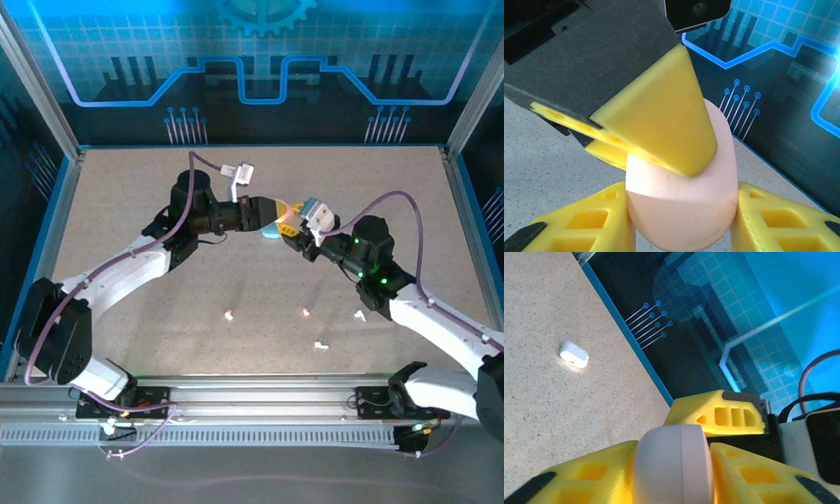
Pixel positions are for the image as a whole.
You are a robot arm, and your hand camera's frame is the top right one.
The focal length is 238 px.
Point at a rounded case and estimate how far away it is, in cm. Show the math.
Position in the image: (685, 216)
Edges: (635, 225), (734, 152)
Size in pixels = sqrt((734 - 635)**2 + (225 - 152)**2) = 123 px
Real size ~ 4.2 cm
Depth = focal length * real size / size in pixels = 238 * 4.2 / 123 = 8.1 cm
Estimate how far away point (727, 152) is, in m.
0.087
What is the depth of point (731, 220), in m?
0.079
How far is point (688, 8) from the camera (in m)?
0.134
